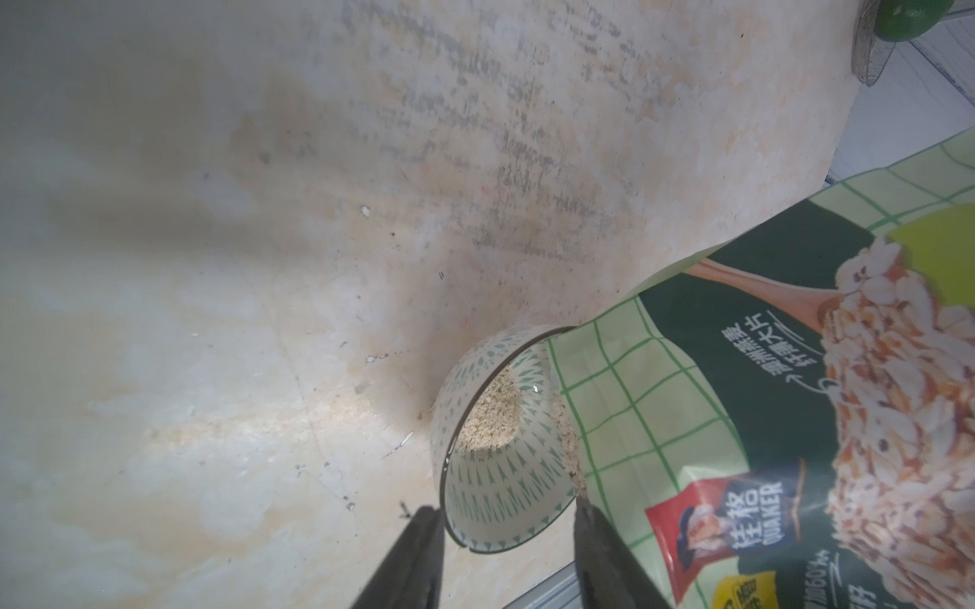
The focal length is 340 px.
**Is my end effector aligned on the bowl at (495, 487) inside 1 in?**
no

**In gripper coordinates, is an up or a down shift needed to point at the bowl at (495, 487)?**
down

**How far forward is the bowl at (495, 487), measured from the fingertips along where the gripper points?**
7.6 cm

